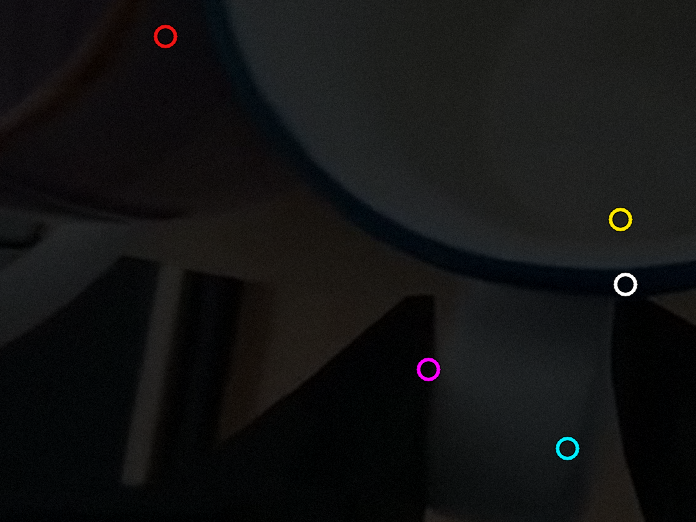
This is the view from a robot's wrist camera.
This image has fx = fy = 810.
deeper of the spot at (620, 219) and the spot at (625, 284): spot at (620, 219)
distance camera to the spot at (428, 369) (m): 0.090
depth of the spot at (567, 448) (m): 0.088
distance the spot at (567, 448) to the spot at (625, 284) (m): 0.027
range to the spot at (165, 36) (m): 0.105
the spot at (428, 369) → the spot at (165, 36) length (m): 0.054
